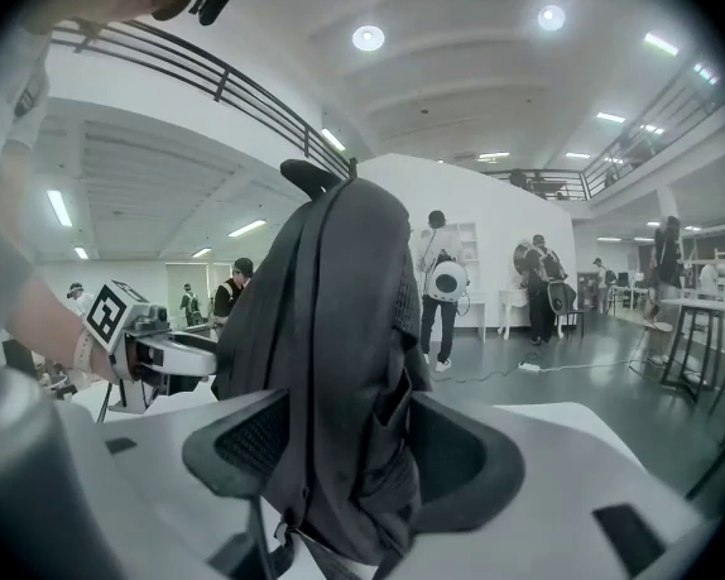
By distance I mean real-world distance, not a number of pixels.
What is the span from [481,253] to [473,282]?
483mm

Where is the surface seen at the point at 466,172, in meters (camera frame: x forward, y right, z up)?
(2.720, 1.778, 1.968)

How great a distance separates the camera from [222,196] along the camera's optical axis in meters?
2.134

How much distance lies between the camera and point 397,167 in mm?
3072

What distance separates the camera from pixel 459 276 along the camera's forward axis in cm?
141.3

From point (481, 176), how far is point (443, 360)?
2971mm

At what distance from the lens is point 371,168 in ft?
10.547

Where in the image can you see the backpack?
(339, 346)

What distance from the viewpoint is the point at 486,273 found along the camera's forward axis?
2.750m

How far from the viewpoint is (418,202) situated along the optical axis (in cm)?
300.7

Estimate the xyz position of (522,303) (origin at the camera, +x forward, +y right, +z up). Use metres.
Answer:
(2.345, 2.326, -0.203)

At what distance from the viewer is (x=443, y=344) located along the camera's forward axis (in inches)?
75.00

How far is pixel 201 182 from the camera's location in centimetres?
170.8

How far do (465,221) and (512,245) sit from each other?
2.797 feet
